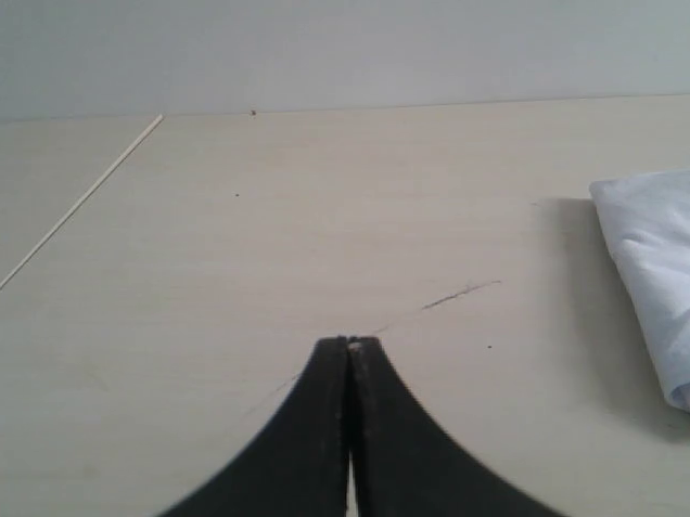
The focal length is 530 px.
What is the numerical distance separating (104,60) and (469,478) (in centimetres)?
71.6

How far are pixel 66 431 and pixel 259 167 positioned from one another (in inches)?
12.59

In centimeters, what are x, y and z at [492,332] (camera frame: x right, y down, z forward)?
(9.5, 4.8, 35.1)

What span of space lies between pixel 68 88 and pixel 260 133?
0.271m

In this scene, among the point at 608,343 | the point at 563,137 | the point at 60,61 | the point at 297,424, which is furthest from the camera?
the point at 60,61

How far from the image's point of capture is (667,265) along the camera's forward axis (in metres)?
0.347

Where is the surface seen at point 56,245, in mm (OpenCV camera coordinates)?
(-256, -12, 478)

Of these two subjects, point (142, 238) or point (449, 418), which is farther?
point (142, 238)

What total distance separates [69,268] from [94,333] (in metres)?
0.095

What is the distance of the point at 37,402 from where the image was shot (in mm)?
342

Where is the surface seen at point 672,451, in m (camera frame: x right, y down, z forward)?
(0.165, 0.097, 0.277)

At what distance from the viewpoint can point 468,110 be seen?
629 millimetres

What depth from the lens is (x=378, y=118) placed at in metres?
0.633

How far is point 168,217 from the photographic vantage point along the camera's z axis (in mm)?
500

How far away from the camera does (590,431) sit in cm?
29.0

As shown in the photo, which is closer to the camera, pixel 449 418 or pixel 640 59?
pixel 449 418

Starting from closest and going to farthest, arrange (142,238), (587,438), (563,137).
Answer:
1. (587,438)
2. (142,238)
3. (563,137)

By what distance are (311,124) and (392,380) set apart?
57.7 cm

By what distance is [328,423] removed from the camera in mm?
82

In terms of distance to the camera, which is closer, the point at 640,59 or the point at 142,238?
the point at 142,238

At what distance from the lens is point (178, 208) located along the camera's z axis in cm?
51.1

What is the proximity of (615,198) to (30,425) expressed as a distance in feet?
1.410

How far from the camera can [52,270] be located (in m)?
0.449
